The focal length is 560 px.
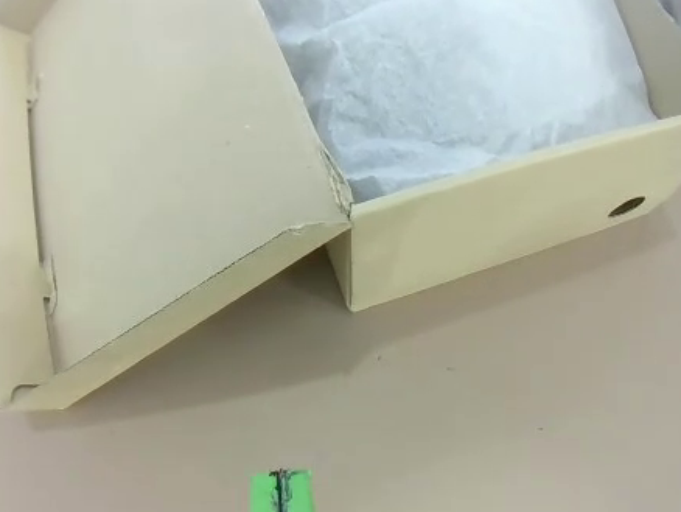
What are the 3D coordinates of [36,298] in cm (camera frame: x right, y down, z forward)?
(-18.8, 2.4, 31.5)

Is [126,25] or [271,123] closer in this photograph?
[271,123]

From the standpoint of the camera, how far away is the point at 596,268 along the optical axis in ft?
1.059

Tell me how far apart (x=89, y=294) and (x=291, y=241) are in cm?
16.2

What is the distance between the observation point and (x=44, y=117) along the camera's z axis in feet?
1.215

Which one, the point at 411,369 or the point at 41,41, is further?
the point at 41,41

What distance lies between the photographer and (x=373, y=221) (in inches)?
8.29

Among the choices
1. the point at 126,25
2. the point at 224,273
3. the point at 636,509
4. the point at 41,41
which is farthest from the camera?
the point at 41,41

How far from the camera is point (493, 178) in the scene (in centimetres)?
21.0

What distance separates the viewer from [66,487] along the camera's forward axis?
279mm

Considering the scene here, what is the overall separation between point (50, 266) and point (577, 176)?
0.307m

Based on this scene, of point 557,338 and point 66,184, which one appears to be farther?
point 66,184

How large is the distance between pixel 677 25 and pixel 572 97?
0.278ft

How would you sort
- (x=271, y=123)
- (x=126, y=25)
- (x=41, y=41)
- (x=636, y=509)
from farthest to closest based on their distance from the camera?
(x=41, y=41) > (x=126, y=25) > (x=636, y=509) > (x=271, y=123)

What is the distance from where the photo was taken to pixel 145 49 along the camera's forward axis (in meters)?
0.298

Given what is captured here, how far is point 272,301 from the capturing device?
31.9cm

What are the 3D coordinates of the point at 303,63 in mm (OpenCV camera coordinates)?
(-18, -103, 289)

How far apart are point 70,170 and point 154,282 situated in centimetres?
12.8

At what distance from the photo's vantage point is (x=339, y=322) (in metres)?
0.314

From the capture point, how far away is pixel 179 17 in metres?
0.284

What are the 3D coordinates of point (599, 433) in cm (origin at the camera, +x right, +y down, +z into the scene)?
(14.8, 9.6, 28.5)

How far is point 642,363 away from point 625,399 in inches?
0.98

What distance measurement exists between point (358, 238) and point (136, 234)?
4.83 inches
